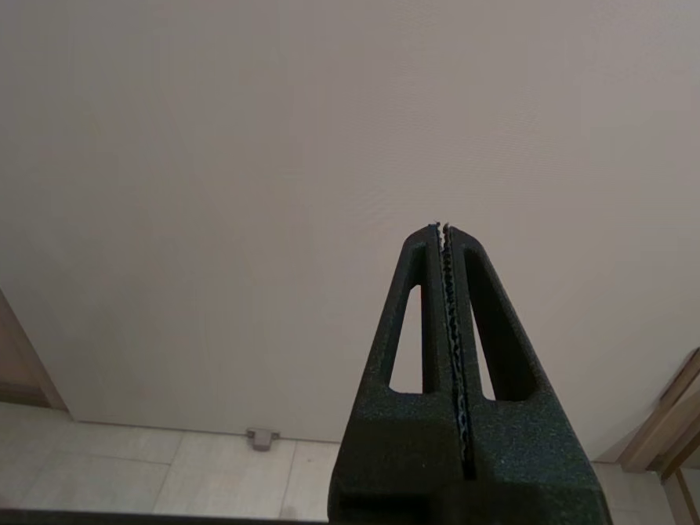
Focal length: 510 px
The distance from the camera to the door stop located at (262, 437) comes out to 866 millimeters.
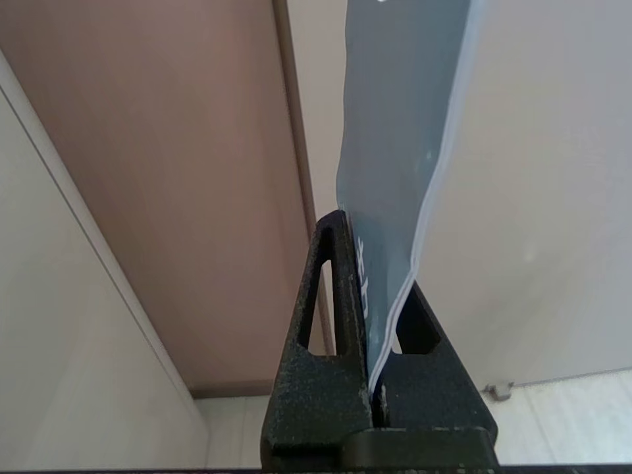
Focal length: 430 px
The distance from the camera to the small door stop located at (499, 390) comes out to 884 millimeters.
